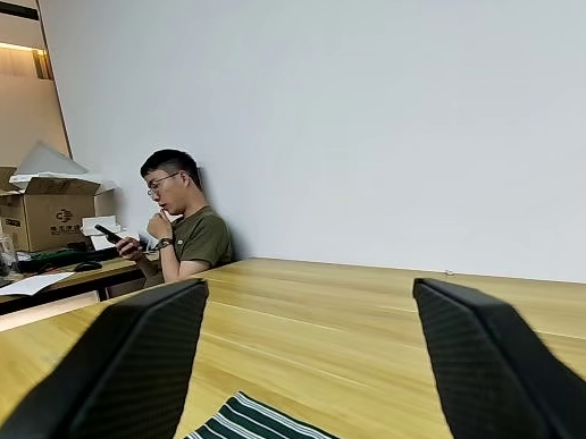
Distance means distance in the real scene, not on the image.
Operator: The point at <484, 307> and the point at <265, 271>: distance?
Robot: 95.5 centimetres
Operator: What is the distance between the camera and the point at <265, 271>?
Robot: 100.5 centimetres
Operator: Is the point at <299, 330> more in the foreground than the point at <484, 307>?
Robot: No
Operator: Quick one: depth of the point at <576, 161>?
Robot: 59.2 centimetres
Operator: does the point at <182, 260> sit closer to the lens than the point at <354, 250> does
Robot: No
